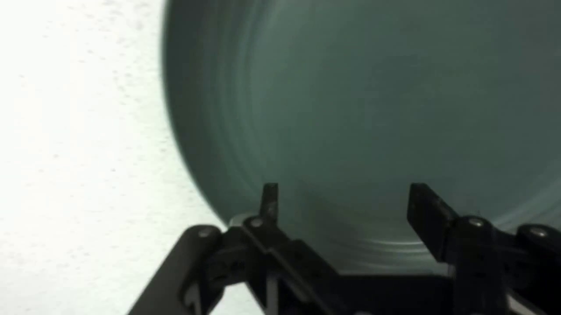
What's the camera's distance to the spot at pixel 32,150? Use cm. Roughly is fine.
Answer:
Estimated at 21 centimeters.
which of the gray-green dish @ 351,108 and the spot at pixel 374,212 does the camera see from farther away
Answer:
The spot at pixel 374,212 is deeper.
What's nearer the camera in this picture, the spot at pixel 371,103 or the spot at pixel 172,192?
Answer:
The spot at pixel 371,103.
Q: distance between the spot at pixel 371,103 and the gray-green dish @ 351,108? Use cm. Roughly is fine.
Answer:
approx 1 centimeter
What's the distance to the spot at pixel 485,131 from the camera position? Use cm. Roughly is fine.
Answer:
18 centimeters from the camera.
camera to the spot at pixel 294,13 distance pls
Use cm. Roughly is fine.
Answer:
I'd estimate 16 centimeters.
